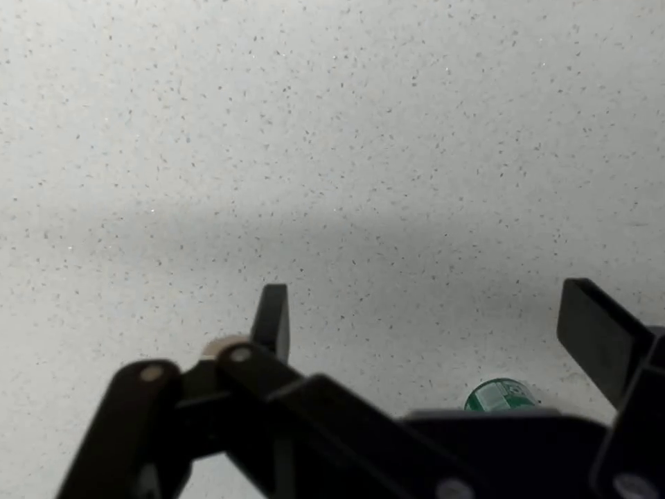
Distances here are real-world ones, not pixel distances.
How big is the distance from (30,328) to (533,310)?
38.4 centimetres

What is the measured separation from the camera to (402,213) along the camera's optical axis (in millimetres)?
368

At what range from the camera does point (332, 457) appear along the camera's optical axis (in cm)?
8.0

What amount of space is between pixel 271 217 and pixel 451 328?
6.48 inches

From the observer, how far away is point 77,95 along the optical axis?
0.33 meters

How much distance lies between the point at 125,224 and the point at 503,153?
0.27m

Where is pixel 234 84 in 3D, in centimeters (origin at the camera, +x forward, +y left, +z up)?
(33.6, 6.5, 11.0)

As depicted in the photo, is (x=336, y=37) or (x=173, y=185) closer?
(x=336, y=37)

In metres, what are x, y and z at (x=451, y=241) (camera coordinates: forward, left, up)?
(0.376, -0.089, 0.006)

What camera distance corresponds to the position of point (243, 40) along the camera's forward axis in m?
0.33

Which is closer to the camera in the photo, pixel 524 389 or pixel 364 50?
pixel 364 50

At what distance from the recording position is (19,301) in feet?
1.22

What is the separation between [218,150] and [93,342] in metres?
0.18

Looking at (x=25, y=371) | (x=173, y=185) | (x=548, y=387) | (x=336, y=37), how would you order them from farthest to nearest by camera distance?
(x=548, y=387) > (x=25, y=371) > (x=173, y=185) > (x=336, y=37)

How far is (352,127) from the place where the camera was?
34.8 cm

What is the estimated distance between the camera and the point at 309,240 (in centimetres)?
37.0

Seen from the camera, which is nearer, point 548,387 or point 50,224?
point 50,224

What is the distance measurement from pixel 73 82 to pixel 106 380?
0.726ft

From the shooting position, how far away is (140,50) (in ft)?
1.07

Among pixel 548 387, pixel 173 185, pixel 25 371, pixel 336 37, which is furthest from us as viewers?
pixel 548 387

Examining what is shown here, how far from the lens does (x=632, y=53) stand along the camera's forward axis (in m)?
0.34

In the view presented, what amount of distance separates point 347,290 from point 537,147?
0.562 ft

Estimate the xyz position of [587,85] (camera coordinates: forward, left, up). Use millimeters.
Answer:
(348, -176, 113)
